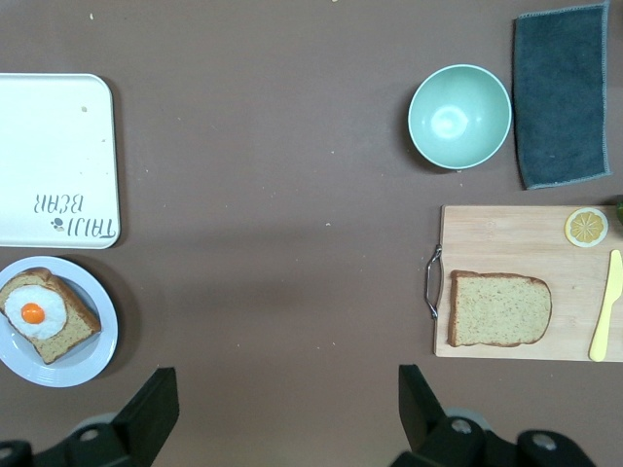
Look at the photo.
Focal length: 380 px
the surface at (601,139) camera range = 53.0cm
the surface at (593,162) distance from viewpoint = 53.5cm
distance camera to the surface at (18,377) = 64.8cm
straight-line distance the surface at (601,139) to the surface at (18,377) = 100.4cm
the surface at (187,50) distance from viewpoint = 54.8cm
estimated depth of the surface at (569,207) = 54.3cm
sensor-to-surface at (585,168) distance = 53.7cm
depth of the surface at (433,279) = 57.5cm
